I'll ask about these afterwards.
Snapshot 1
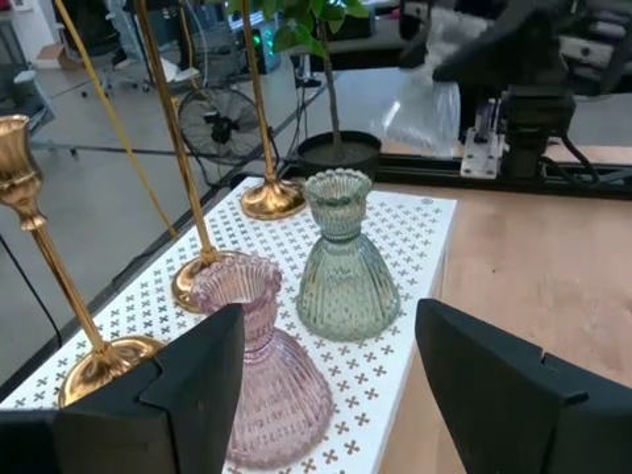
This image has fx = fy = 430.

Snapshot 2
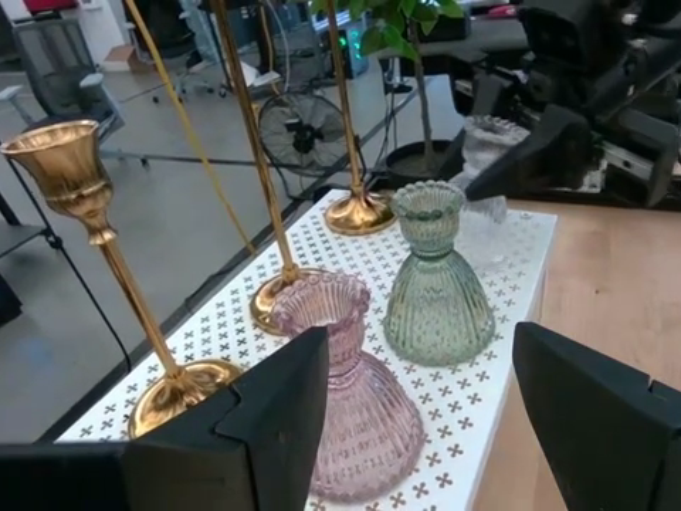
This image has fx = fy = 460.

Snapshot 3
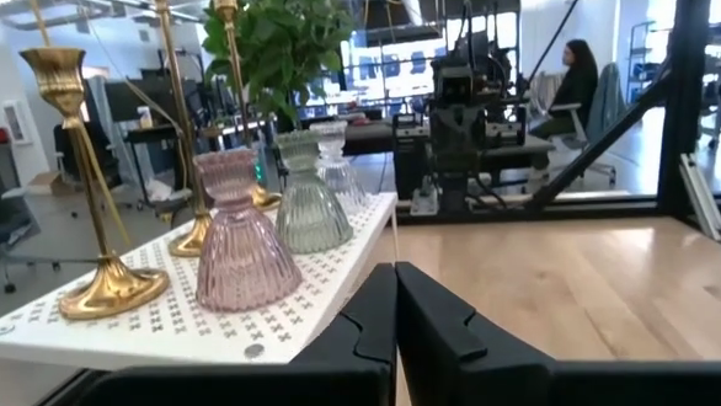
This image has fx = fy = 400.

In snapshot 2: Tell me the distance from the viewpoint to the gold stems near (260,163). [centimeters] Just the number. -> 27.2
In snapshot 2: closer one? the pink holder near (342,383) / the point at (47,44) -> pink holder near (342,383)
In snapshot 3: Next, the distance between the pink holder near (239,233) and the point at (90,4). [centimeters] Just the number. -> 574.7
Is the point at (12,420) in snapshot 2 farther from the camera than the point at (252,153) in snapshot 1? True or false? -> False.
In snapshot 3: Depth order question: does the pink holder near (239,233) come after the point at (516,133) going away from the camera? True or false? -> False.
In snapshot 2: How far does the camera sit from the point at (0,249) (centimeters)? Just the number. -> 250.2
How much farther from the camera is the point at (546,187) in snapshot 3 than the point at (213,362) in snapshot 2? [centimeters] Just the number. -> 42.7
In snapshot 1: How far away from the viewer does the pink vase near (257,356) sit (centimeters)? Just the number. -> 19.0
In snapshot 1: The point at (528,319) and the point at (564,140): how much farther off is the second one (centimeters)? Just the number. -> 17.4
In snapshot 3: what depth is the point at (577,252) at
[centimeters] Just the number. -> 57.8
